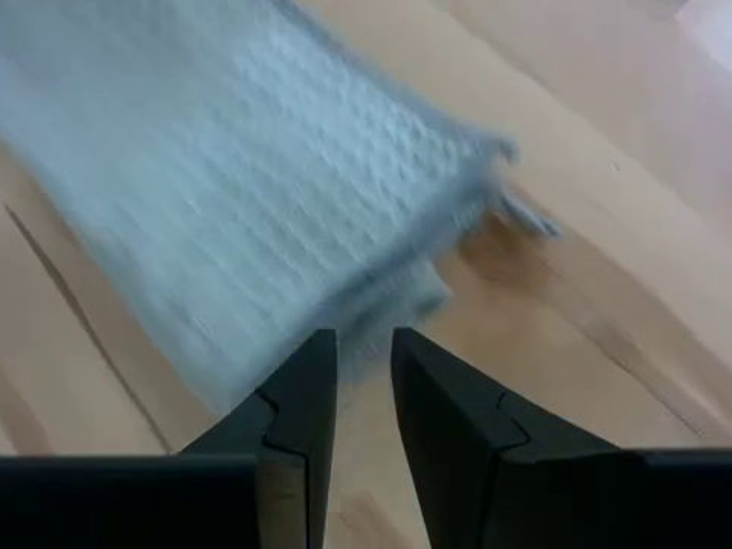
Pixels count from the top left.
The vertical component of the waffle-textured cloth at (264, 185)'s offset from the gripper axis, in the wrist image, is 2.9 cm up.
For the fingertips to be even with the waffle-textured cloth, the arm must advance 4.9 cm.
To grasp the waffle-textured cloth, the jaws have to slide left.
